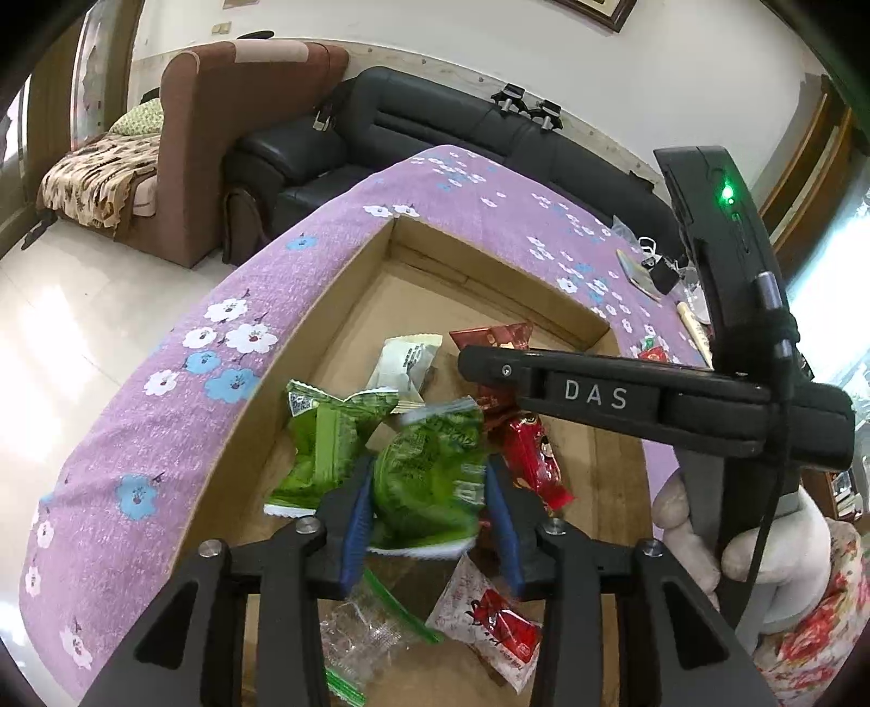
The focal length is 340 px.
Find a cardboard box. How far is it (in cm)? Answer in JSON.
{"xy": [415, 278], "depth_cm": 24.6}
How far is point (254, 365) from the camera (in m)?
0.15
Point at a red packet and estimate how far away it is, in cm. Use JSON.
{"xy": [527, 450], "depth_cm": 16.6}
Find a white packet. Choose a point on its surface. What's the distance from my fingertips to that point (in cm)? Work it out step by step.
Where the fingertips would meet: at (429, 462), depth ≈ 13.1 cm
White packet: at (406, 357), depth ≈ 17.0 cm
Ahead = object depth - fingertip depth = 17.0 - 13.1 = 3.9 cm
Right of the fingertips ≈ -1.2 cm
Down from the fingertips ≈ -4.4 cm
Total distance = √(ahead² + right² + down²) = √(3.9² + (-1.2)² + (-4.4)²) = 6.0 cm
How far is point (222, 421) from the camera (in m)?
0.13
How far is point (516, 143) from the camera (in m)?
1.12
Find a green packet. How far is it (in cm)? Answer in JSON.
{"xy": [427, 484], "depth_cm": 10.1}
